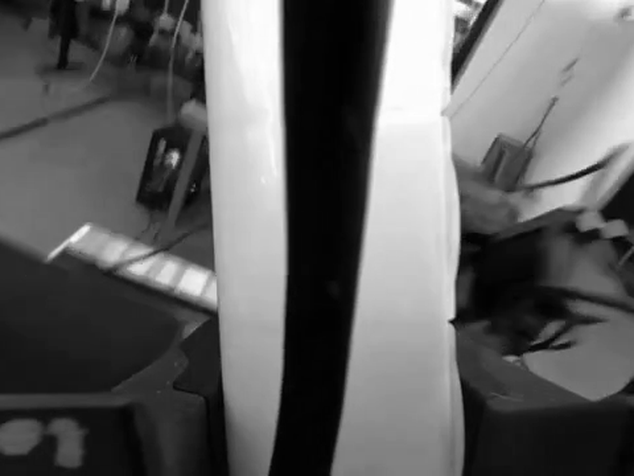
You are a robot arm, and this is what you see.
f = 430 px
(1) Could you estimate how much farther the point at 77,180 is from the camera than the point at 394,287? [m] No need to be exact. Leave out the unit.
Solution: 2.9
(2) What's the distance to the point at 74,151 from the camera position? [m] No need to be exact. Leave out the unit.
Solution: 3.3
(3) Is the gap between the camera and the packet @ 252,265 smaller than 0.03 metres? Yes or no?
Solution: No
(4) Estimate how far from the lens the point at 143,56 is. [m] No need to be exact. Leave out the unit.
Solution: 4.9
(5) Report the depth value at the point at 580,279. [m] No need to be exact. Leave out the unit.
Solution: 0.3
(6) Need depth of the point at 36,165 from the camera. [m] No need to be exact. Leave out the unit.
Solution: 2.9
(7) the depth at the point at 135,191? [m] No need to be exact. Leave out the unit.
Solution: 3.1
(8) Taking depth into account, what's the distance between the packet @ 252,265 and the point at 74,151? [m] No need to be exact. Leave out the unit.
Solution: 3.8
